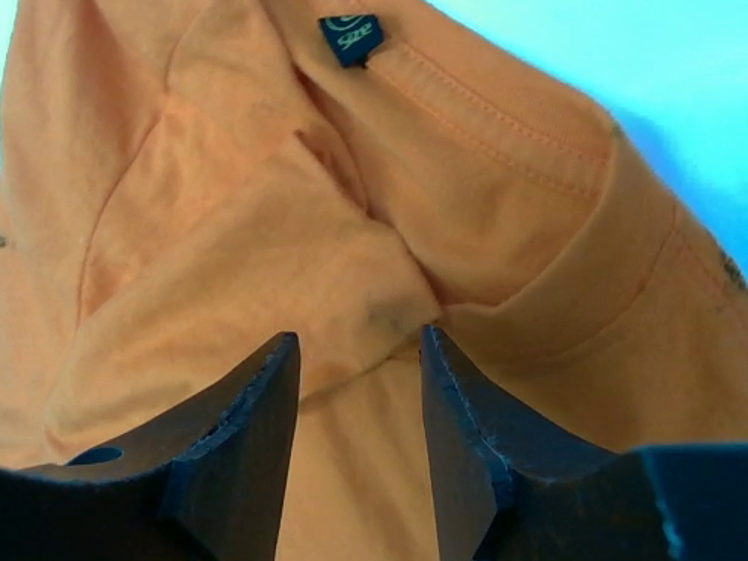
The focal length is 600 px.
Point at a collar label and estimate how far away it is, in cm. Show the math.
Position in the image: (350, 38)
Endpoints: (351, 15), (354, 65)
Size in pixels = √((354 − 351)² + (65 − 15)²) = 50 px
Actual size ≈ 1.3 cm
Distance = focal length × actual size ÷ size in pixels = 600 × 1.3 ÷ 50 = 15.6 cm
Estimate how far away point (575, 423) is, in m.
0.14
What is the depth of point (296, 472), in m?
0.20
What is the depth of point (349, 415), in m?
0.18
